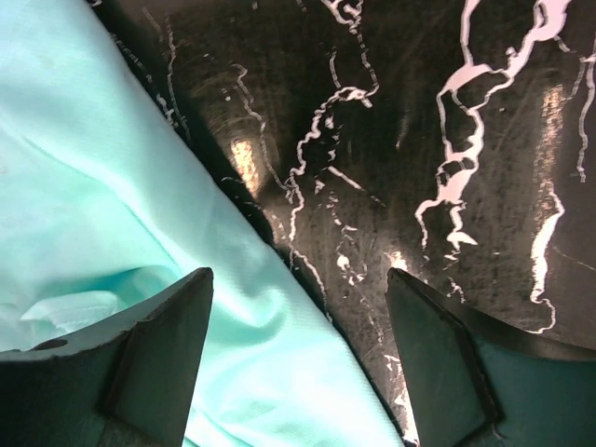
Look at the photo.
> I need the actual distance from point (458,74) to point (223,408), not the on-screen one. A rough figure will do. Write numbers in words.
Twenty-one centimetres
> how far point (286,41) from point (12,177)
A rough figure will do. Write numbers in words.
Fifteen centimetres
> How far back from the lens is point (286,41)? A rough figure will do. Write numbers in words.
Fifteen centimetres
> Quick check: how far is point (458,388) from point (227,393)? A rough figure will do. Write numbers in words.
Sixteen centimetres
> What depth does the camera see point (458,74) at? A rough figure will do. Write numbers in words.
Fourteen centimetres
> Determine whether point (227,393) is positioned at a distance of less than 10 centimetres from the camera. Return a boolean.
False
> I'd like the distance from the camera to point (458,388). A rough figure will do. Write numbers in words.
Eight centimetres
> Am I right that point (455,170) is closer to the camera than point (223,408), or not? Return a boolean.
True
